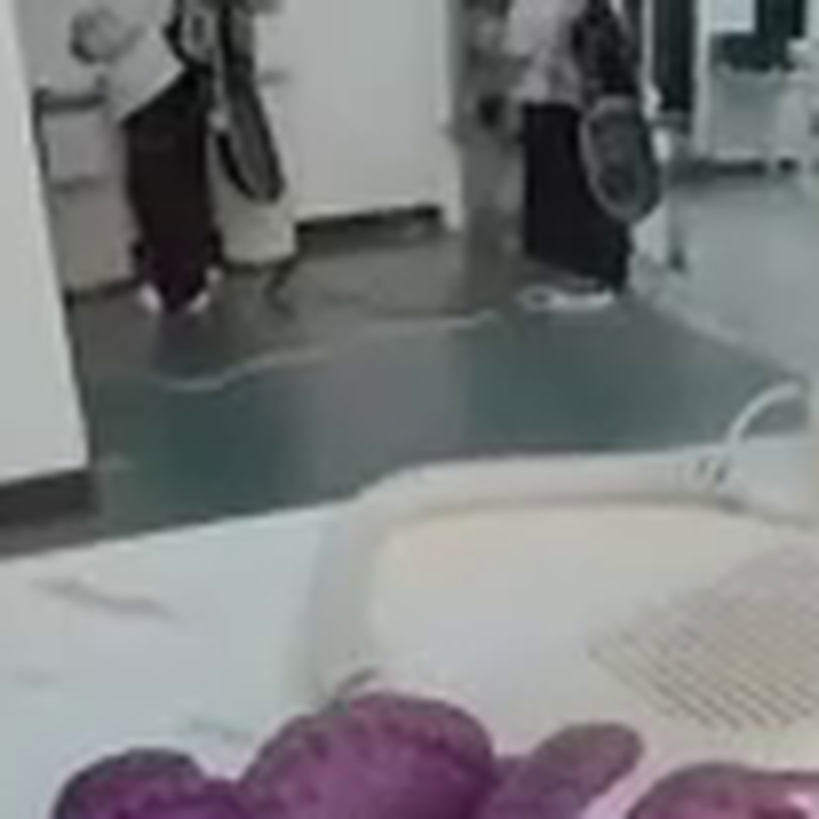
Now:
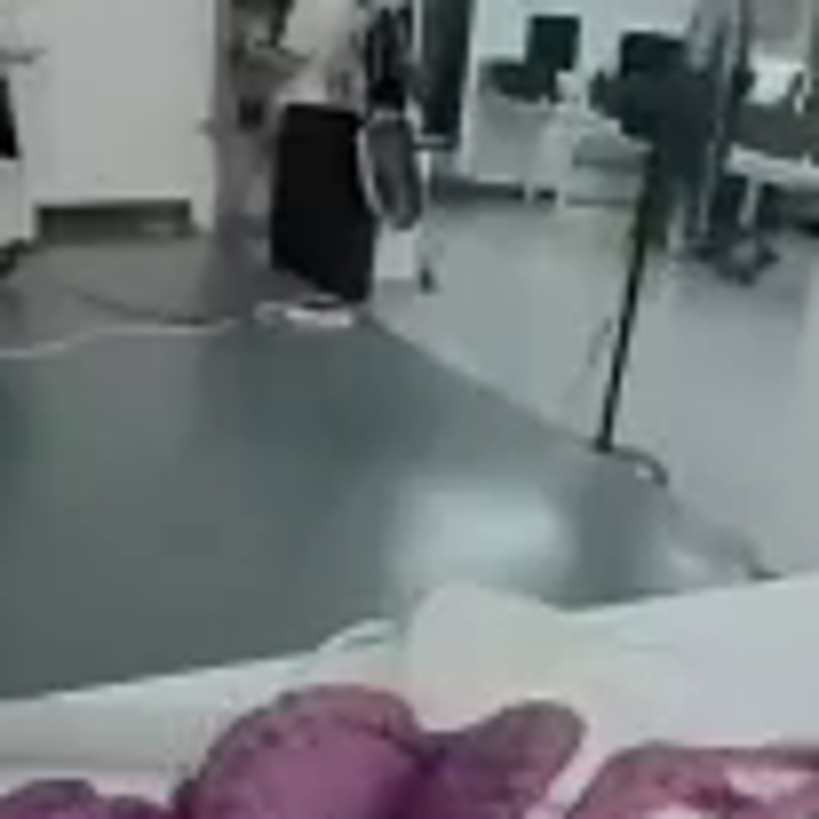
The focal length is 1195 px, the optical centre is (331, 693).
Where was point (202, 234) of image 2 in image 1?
[453, 234]
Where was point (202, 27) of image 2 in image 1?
[436, 33]
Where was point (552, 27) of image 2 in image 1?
out of view
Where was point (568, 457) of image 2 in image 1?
out of view
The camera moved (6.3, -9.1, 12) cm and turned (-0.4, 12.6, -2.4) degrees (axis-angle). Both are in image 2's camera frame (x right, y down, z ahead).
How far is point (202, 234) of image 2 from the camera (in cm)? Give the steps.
Match in image 1: (453, 234)
Lens distortion: too large to triangulate
Estimated depth ≈ 498.0 cm
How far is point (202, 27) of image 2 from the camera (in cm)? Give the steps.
Match in image 1: (436, 33)
Lens distortion: too large to triangulate
Estimated depth ≈ 464.3 cm
